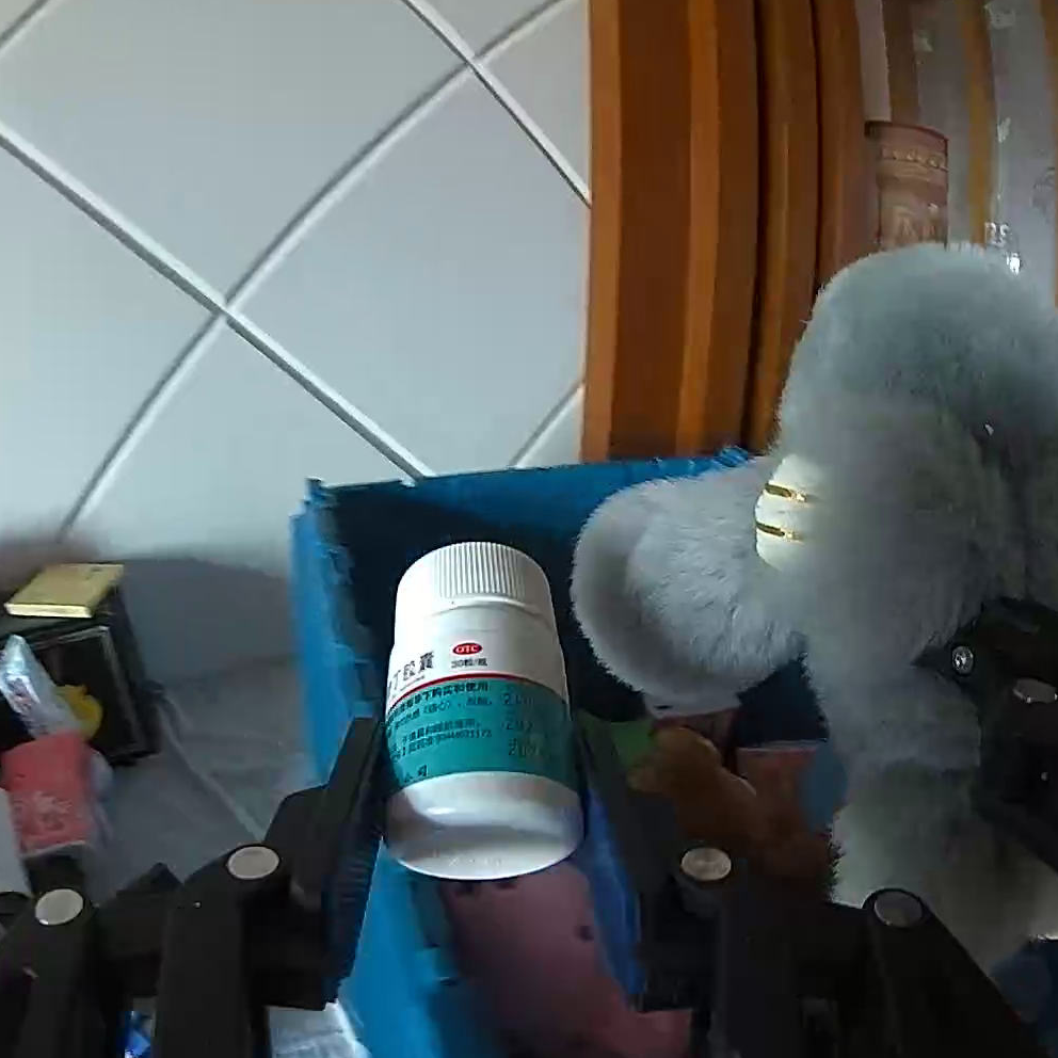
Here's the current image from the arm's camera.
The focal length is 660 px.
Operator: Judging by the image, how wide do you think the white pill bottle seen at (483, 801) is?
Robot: approx. 3.2 centimeters
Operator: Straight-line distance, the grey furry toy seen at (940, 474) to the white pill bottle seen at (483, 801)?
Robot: approx. 10.0 centimeters
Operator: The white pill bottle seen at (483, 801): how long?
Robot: approx. 6.4 centimeters
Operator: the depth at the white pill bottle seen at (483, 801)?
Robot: approx. 9.6 centimeters
